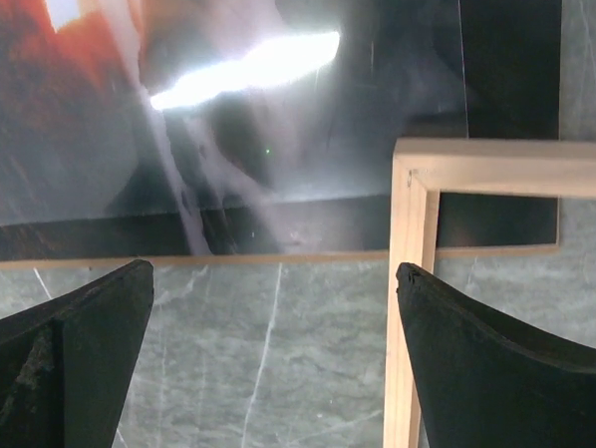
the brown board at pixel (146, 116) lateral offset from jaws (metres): 0.07 to the left
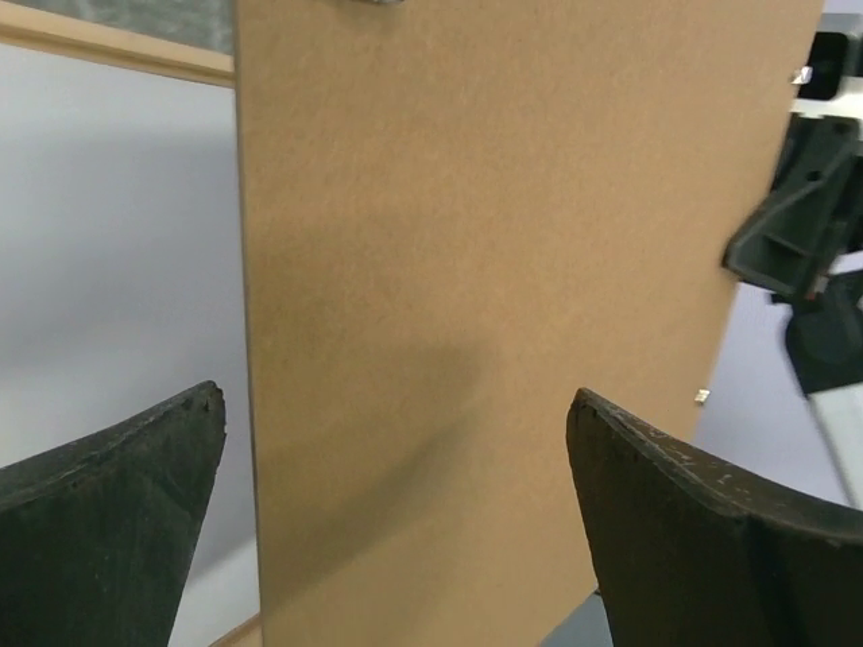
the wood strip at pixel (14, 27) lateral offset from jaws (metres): 0.25 to the left
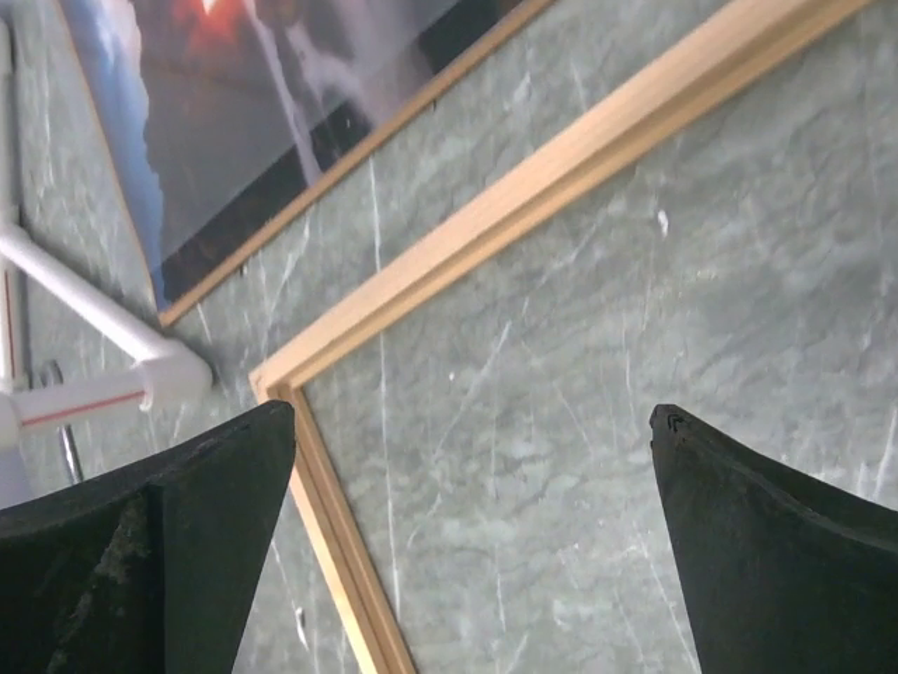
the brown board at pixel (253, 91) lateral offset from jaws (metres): 0.14 to the left
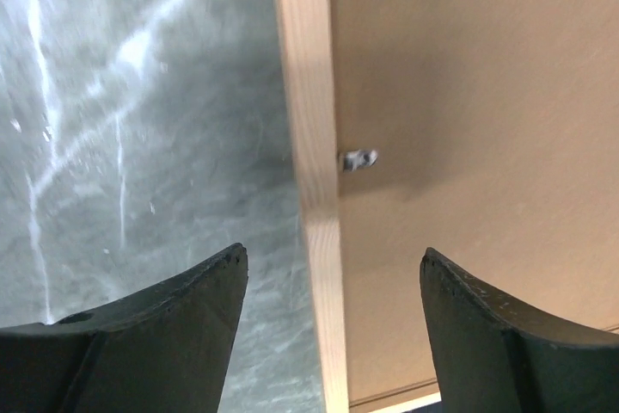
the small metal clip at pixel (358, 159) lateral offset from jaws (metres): 0.01 to the right
